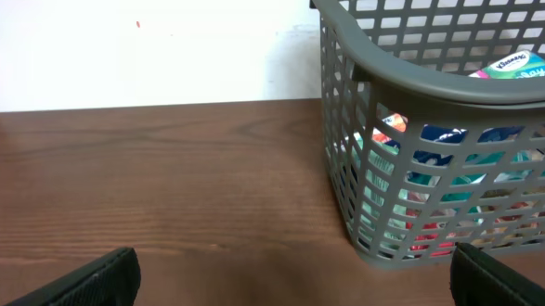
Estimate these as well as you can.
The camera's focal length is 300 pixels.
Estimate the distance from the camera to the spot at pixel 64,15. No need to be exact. Somewhere near 21 inches.
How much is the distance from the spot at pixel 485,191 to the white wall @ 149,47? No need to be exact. Just about 22 inches.
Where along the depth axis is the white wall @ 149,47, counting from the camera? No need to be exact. That's 22 inches.
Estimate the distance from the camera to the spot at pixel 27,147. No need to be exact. The camera is 22 inches from the spot at pixel 27,147.
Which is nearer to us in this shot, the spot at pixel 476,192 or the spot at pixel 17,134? That's the spot at pixel 476,192.
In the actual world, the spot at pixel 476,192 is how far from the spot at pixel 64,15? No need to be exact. That's roughly 26 inches.
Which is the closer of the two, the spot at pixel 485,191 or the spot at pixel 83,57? I'd say the spot at pixel 485,191.
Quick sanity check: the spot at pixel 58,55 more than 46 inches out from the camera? No
